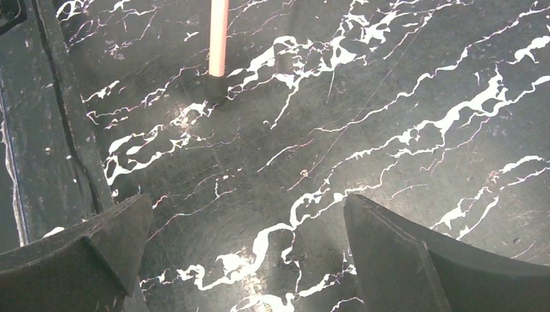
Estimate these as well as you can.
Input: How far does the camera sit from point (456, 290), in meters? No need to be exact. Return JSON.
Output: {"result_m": 0.07}
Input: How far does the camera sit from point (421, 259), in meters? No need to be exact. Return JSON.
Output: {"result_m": 0.09}
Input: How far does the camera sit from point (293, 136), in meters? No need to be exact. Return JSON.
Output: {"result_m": 0.29}
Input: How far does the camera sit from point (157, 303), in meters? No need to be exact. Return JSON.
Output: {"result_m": 0.27}
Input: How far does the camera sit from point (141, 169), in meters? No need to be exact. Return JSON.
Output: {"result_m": 0.31}
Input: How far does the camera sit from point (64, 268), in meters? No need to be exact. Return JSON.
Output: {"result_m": 0.08}
